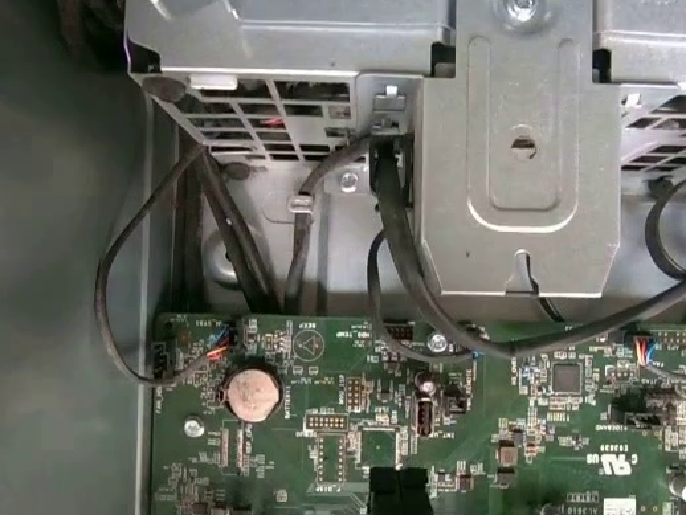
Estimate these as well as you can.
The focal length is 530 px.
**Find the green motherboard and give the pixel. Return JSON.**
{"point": [346, 400]}

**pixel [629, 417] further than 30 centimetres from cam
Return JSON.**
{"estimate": false}

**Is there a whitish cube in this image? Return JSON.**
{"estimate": false}

